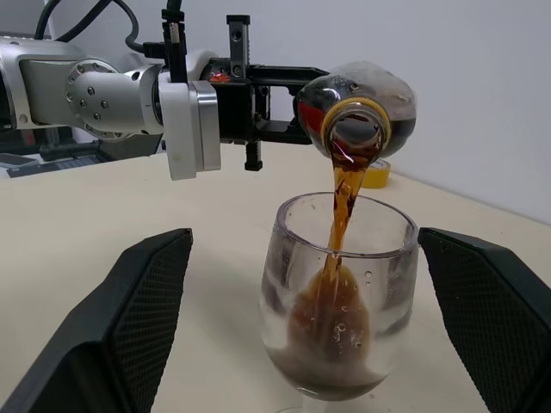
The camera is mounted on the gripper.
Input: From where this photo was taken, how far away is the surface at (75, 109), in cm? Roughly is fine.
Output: 23 cm
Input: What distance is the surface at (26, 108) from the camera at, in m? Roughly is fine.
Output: 0.23 m
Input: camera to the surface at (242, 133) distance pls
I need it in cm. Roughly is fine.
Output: 22 cm
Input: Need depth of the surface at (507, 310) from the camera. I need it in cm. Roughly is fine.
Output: 7 cm
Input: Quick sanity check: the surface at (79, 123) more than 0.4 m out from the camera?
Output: nope
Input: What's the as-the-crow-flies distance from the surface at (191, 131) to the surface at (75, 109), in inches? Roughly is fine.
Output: 4 in
